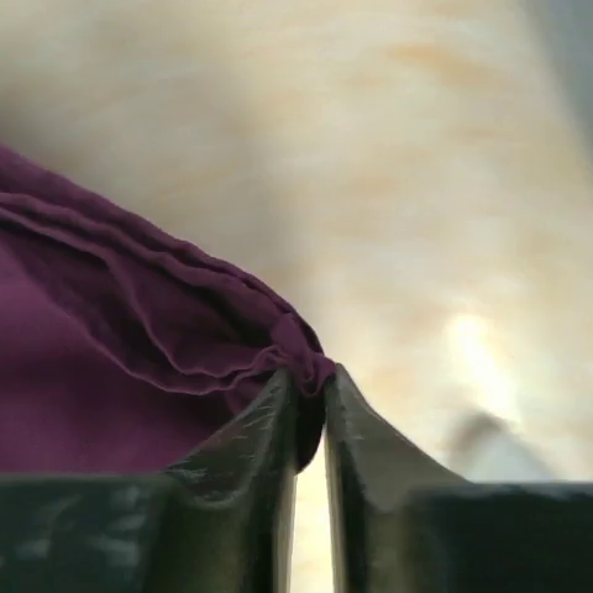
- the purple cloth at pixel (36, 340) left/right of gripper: Left.
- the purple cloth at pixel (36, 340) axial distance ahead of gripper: 66 mm.
